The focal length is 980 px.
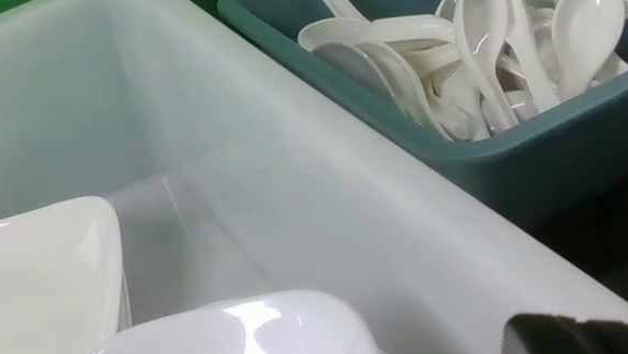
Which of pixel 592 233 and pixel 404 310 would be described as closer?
pixel 404 310

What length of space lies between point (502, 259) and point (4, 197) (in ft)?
1.352

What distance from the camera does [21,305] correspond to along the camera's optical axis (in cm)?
55.7

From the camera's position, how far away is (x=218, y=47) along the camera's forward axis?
1.683 ft

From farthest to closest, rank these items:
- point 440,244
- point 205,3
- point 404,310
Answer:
point 205,3
point 404,310
point 440,244

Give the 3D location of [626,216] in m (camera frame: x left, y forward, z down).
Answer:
(-0.167, 0.556, 0.020)

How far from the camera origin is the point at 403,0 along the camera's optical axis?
2.493 ft

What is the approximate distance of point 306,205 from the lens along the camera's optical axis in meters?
0.469

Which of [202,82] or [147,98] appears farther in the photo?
[147,98]

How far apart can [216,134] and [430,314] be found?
0.210 metres

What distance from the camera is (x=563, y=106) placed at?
49.7 cm

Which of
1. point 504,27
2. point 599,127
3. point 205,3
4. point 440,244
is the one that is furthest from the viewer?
point 205,3

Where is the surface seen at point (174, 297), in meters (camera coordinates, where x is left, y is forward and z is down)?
(0.082, 0.581, 0.072)

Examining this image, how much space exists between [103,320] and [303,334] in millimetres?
185

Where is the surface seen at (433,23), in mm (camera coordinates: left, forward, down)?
(-77, 643, -100)

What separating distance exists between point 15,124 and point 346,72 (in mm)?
219

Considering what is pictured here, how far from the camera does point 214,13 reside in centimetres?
71.5

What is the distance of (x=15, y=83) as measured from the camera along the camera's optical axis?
0.617m

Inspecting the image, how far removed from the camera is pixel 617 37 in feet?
1.999

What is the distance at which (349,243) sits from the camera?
0.436 metres

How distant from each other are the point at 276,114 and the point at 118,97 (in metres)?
0.230

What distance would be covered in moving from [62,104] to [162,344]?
29.9 cm

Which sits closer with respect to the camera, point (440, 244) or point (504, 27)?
point (440, 244)
